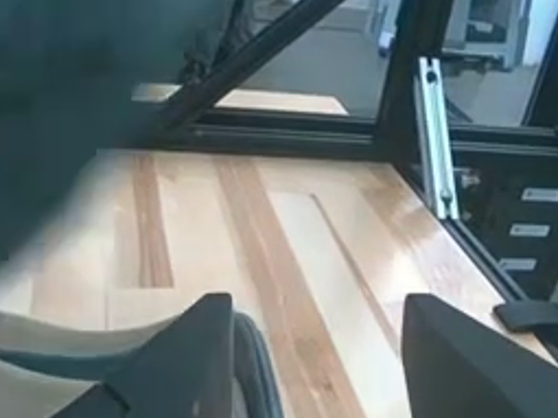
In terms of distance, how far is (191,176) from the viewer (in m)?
0.597

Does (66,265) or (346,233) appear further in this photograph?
(346,233)

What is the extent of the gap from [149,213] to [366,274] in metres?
0.167

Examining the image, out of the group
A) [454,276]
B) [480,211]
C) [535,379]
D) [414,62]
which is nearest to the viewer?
[535,379]

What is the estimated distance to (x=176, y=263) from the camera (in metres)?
0.475

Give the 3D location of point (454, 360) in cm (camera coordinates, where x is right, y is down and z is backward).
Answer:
(2.1, 1.8, -8.5)

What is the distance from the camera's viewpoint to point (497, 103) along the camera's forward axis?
2975 mm

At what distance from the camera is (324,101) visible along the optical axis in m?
0.827

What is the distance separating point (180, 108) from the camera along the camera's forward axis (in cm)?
62.9

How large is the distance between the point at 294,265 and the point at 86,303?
148mm

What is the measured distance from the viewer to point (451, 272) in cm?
52.2

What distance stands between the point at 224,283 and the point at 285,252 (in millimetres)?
64

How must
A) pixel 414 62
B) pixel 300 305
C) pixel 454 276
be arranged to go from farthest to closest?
pixel 414 62
pixel 454 276
pixel 300 305

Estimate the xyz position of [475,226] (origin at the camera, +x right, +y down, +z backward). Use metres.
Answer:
(0.203, 0.018, -0.737)

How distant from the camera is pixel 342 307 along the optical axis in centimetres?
46.2

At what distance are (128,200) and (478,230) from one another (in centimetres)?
37.7

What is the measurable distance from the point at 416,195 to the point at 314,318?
22.8 centimetres

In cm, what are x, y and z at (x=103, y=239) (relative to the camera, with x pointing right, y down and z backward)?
(-12.1, 2.1, -48.7)

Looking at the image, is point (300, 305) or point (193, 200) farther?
point (193, 200)

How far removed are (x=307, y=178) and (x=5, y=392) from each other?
0.378 m

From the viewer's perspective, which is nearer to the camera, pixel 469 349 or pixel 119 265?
pixel 469 349

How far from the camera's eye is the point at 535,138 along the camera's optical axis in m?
0.754

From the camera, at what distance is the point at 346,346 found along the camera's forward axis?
1.392ft
